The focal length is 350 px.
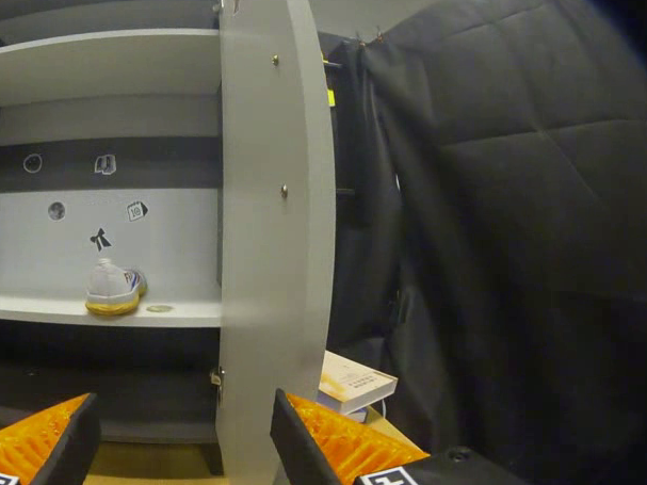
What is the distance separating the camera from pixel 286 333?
18.8cm

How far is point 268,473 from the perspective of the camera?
7.16 inches

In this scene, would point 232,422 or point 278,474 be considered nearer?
point 278,474

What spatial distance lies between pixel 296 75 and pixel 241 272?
19.7cm

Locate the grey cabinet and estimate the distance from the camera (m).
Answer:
(78,67), 0.385 m

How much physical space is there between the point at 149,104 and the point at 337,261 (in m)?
0.736

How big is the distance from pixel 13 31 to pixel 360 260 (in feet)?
3.811

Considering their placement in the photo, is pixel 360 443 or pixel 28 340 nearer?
pixel 360 443

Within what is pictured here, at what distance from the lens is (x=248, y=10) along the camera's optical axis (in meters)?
0.238

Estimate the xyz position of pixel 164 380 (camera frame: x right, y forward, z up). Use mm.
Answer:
(-258, 500, -277)

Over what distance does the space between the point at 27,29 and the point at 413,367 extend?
1414mm

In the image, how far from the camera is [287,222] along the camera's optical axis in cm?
19.3

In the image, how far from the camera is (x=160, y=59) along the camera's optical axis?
1.429 ft

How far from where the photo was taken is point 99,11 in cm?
39.0

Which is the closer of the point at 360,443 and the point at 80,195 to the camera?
the point at 360,443

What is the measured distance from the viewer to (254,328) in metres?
0.251

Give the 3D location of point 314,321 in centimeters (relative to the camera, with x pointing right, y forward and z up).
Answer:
(-0.3, 16.9, -4.5)

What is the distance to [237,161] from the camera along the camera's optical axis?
31.5 centimetres
